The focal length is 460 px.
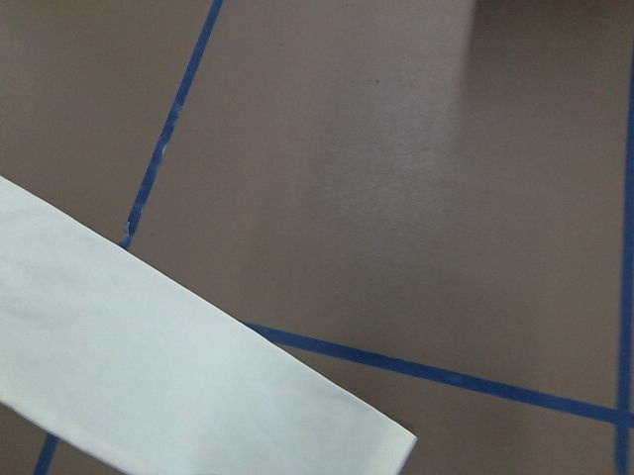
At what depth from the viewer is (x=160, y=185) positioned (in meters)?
0.398

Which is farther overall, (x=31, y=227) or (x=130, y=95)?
(x=130, y=95)

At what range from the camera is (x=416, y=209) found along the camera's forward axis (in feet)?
1.250

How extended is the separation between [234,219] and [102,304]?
0.410ft

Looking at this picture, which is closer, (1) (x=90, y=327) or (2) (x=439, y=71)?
(1) (x=90, y=327)

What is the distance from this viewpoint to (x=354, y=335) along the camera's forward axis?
13.90 inches

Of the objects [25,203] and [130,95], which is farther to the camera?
[130,95]

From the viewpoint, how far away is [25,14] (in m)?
0.461

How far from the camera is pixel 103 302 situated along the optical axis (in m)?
0.368

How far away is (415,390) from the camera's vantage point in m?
0.339

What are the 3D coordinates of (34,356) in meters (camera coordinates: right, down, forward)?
(-0.223, 0.095, 0.358)

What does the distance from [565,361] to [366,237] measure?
0.175 metres

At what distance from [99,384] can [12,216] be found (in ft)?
0.556

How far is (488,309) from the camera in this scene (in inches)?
13.95

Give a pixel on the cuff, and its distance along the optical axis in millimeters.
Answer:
(198, 385), 346 millimeters

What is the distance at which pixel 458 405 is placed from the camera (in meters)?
0.335

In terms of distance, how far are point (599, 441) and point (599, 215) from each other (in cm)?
17.3

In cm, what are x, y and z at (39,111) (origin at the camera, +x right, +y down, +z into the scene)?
(-26.0, -11.7, 42.6)
